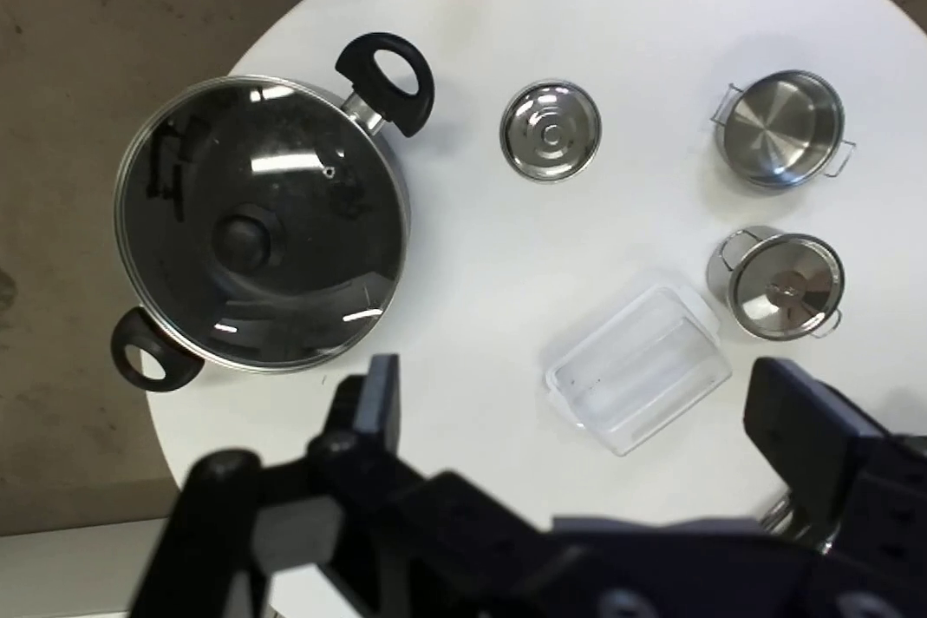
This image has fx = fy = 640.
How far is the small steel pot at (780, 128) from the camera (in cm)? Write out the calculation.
Actual span: about 9.9 cm
Edge pixels: (765, 77), (797, 185)
Apparent span = sqrt((797 - 765)^2 + (185 - 77)^2) = 113 px
Distance from the camera = focal length * actual span / apparent span = 640 * 9.9 / 113 = 56.1 cm
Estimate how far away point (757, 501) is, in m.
0.689
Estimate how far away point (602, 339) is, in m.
0.646
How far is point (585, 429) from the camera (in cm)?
67.7
